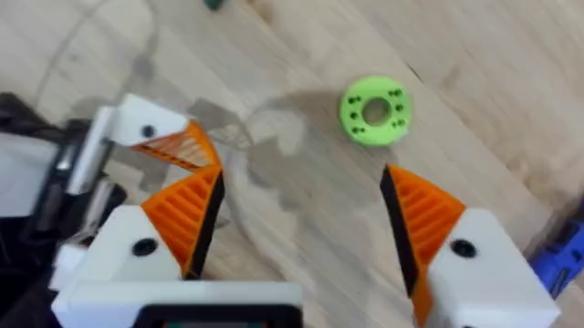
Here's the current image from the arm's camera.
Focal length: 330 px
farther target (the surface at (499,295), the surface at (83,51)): The surface at (83,51)
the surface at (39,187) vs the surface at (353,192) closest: The surface at (39,187)
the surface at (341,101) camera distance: 41.7 cm
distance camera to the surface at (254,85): 43.0 cm
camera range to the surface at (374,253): 47.0 cm
